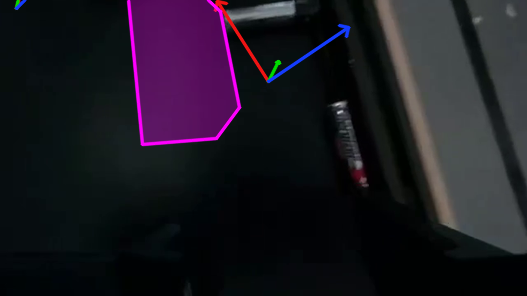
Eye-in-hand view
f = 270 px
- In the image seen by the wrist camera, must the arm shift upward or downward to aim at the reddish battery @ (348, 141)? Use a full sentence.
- In my own camera frame, to point at the reddish battery @ (348, 141) I have to go up.
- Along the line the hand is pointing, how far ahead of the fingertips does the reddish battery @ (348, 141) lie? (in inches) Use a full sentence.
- The reddish battery @ (348, 141) lies ahead of the gripper tips, along the gripper axis, by 0.7 in.
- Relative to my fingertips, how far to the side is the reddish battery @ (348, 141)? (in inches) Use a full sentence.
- With respect to the gripper tips, the lateral displacement of the reddish battery @ (348, 141) is 1.1 in right.
